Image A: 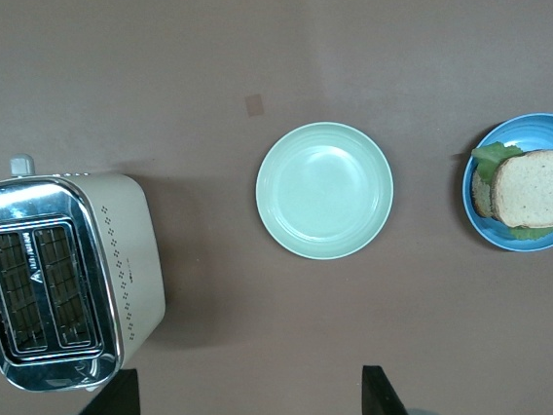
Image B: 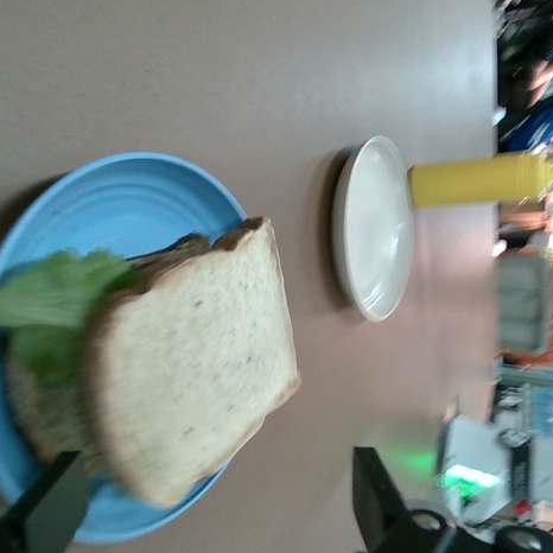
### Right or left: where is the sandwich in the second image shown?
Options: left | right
left

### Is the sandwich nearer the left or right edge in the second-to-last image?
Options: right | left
right

